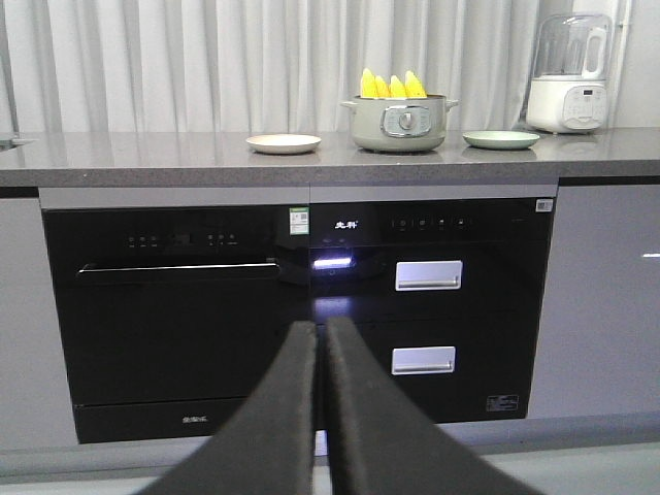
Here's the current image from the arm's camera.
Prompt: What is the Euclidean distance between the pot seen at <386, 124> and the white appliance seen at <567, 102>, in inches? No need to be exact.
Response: about 27 in

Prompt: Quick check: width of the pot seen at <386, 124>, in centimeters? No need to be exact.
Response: about 12 cm

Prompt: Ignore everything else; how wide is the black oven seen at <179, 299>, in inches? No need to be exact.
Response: about 21 in

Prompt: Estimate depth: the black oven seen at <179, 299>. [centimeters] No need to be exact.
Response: about 119 cm

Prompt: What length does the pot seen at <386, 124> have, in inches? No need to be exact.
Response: about 9 in

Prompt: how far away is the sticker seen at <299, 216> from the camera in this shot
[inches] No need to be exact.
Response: about 46 in

